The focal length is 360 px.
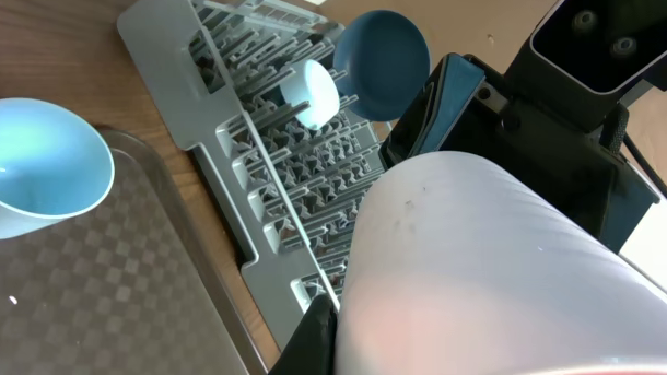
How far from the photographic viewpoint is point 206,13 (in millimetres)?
462

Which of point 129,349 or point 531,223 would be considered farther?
point 129,349

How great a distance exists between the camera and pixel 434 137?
0.134m

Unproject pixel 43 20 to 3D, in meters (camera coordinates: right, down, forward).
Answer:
(-0.269, -0.155, 0.331)

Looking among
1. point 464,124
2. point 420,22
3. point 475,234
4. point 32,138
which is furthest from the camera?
point 420,22

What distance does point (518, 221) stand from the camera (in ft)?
0.211

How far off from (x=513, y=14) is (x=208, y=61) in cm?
74.3

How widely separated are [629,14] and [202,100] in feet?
1.168

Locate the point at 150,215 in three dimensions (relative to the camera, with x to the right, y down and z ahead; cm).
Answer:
(-17.9, 2.8, 35.0)

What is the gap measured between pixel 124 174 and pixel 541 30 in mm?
353

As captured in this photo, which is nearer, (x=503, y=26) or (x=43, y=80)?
(x=43, y=80)

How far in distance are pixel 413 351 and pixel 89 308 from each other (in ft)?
1.030

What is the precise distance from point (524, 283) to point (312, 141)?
57.0 cm

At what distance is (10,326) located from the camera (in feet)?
0.781

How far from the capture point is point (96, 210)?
1.014 ft

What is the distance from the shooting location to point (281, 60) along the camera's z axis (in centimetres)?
60.2

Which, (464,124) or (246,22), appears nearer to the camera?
(464,124)

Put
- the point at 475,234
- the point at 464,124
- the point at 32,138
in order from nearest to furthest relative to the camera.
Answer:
1. the point at 475,234
2. the point at 464,124
3. the point at 32,138

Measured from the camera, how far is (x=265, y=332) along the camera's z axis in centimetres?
42.4

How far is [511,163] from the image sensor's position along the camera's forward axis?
0.570 ft

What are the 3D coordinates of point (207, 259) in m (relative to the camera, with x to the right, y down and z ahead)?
(-0.132, 0.076, 0.374)

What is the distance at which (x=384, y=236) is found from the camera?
0.258 ft

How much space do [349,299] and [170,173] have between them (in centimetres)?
34.7
